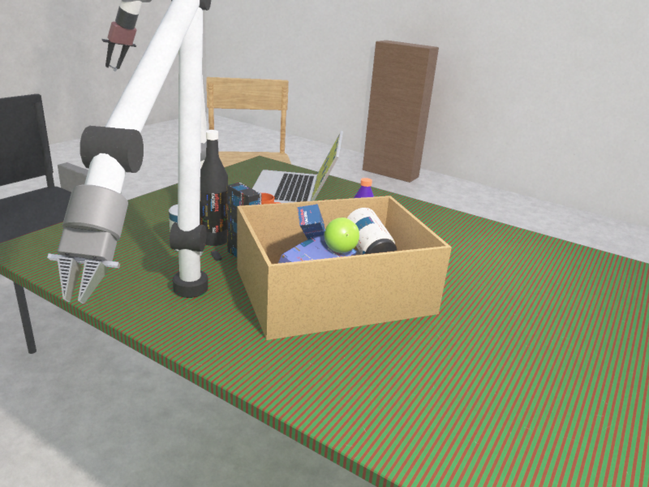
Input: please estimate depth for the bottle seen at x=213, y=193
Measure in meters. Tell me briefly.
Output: 1.38 meters, roughly.
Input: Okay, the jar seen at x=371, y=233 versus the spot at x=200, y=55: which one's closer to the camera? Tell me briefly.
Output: That would be the spot at x=200, y=55.
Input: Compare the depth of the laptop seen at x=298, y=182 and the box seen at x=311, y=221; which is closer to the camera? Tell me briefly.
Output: The box is in front.
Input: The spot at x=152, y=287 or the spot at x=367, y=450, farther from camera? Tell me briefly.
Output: That's the spot at x=152, y=287.
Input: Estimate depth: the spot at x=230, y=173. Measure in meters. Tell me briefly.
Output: Estimated at 1.97 meters.
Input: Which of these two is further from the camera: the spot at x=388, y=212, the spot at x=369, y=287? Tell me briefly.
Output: Farther: the spot at x=388, y=212
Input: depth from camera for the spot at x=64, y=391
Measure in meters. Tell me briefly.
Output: About 1.87 meters.
